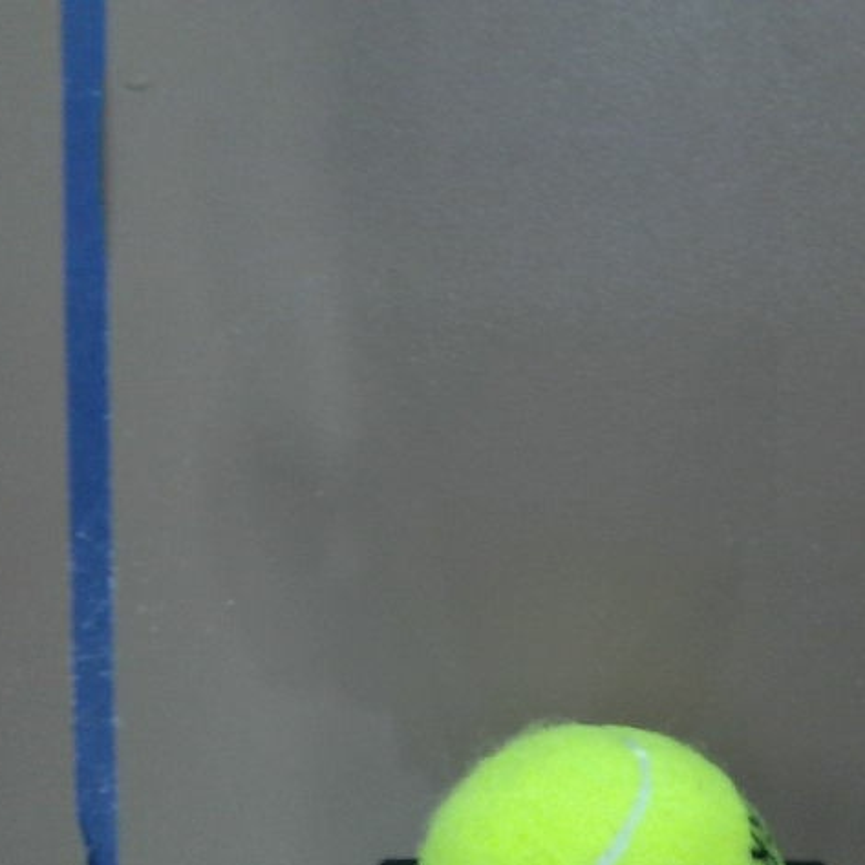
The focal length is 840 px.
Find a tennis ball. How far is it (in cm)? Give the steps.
Position in the image: (575, 800)
Opposite edges: (447, 800), (745, 800)
Size in the image = 745 - 447 = 298 px
Real size ~ 5.0 cm
Distance from the camera = focal length * real size / size in the image = 840 * 5.0 / 298 = 14.1 cm
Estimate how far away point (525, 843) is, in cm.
13.1
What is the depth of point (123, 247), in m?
0.185
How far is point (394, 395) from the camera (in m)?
0.183
